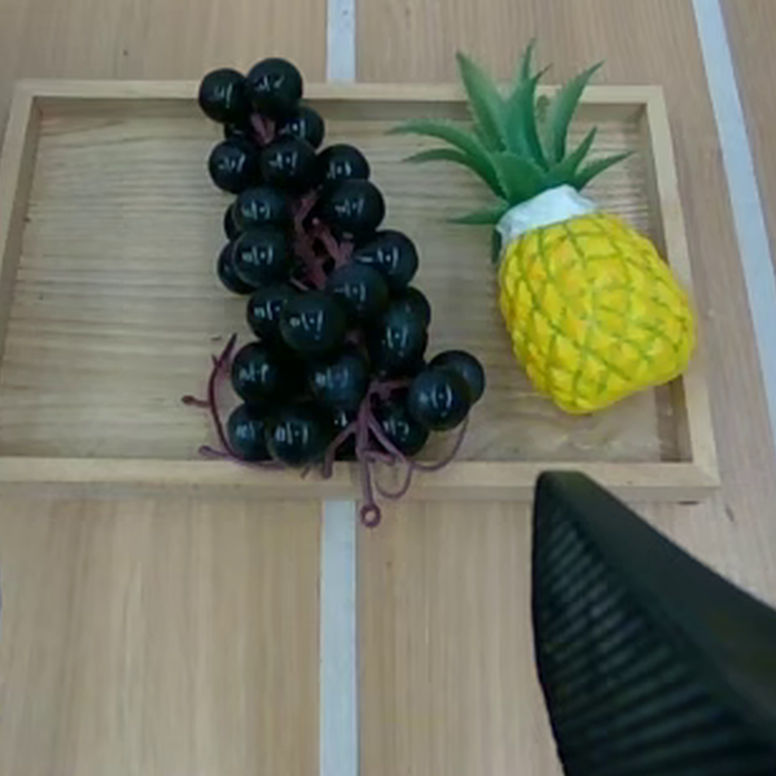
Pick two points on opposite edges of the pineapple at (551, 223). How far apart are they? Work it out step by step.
True size ≈ 12.1 cm
Edges: (490, 78), (623, 396)
Size in the image = √((623 − 490)² + (396 − 78)²) = 345 px
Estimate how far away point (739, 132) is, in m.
0.411
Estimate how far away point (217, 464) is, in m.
0.331
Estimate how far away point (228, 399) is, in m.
0.354
